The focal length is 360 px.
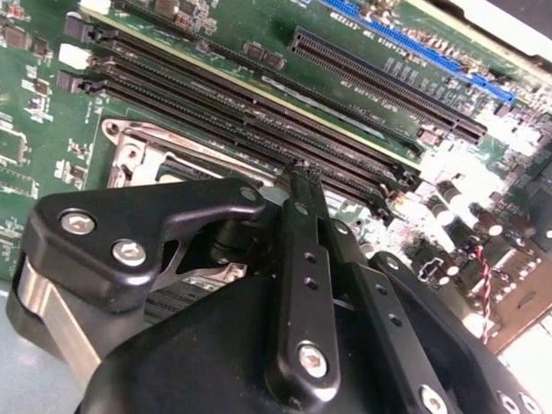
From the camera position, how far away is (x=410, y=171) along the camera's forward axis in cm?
15.5

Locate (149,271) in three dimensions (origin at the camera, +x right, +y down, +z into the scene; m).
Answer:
(-0.025, 0.013, 0.070)

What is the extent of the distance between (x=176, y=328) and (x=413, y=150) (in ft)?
0.40

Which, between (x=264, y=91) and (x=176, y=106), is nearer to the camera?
(x=264, y=91)

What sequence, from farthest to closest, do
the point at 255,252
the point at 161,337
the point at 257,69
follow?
the point at 257,69
the point at 255,252
the point at 161,337

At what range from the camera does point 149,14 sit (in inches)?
5.30

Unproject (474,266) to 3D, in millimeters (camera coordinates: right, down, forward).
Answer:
(105, 31, 188)

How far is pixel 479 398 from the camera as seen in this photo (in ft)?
0.26

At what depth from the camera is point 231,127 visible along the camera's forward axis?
157 mm

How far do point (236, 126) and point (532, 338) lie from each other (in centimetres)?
16.7

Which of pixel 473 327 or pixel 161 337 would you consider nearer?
pixel 161 337

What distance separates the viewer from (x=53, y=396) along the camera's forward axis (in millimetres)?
171

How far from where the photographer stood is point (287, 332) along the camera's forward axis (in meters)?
0.07

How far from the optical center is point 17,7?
137 millimetres

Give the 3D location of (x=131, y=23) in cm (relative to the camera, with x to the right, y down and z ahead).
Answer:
(-5.0, -6.3, 12.0)

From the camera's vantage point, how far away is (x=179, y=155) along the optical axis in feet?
0.53

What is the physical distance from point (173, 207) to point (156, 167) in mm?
77

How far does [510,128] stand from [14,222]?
24.9 centimetres

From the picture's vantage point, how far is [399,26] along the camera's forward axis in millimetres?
115

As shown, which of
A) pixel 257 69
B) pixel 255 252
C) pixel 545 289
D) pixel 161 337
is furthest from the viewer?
pixel 545 289

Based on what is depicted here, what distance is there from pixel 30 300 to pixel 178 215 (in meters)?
0.04

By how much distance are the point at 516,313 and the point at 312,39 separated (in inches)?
6.31

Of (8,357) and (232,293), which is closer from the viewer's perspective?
(232,293)
